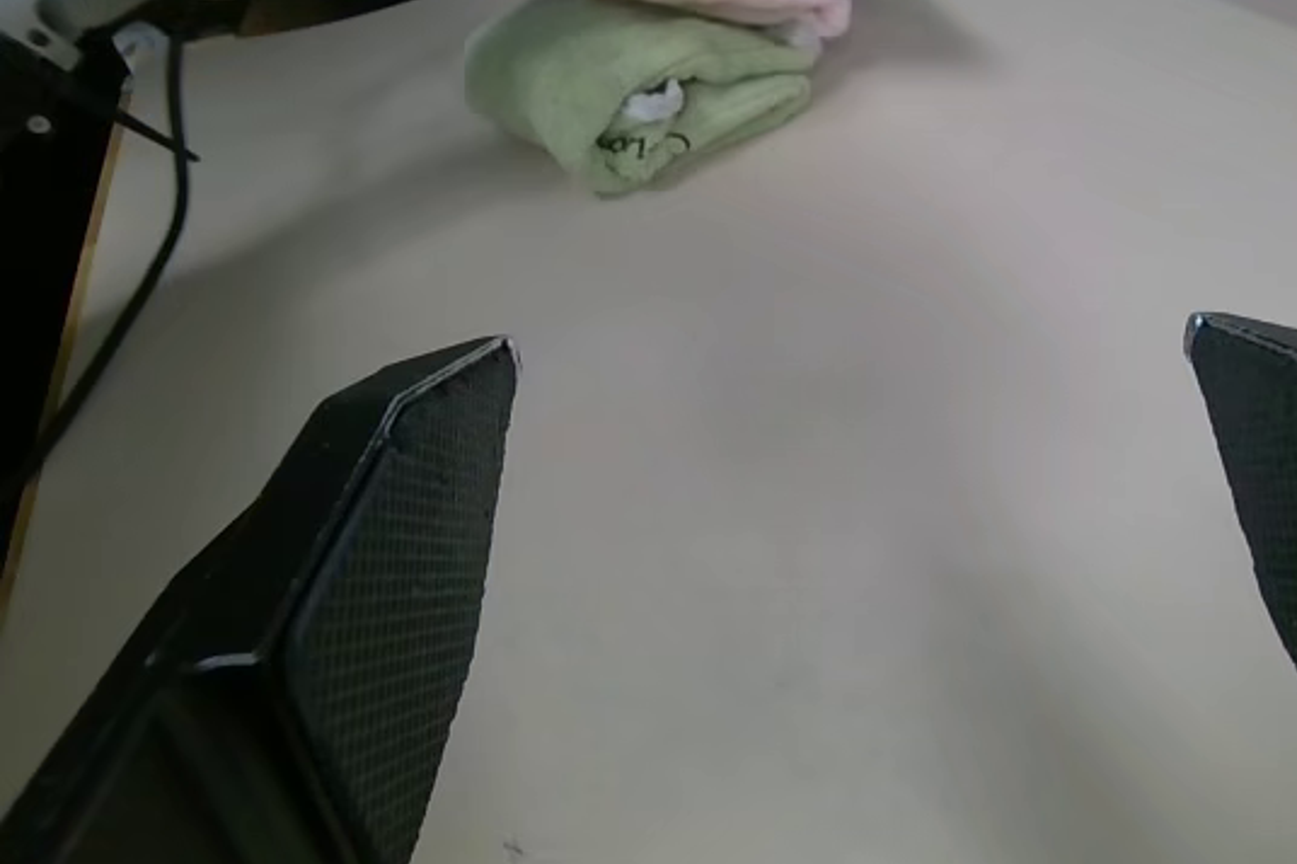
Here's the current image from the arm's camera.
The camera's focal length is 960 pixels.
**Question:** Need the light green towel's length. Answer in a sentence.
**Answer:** Judging from the image, the light green towel is about 0.146 m long.

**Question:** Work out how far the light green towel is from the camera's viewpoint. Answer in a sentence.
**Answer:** The distance between the camera and the light green towel comes out to 0.415 m.

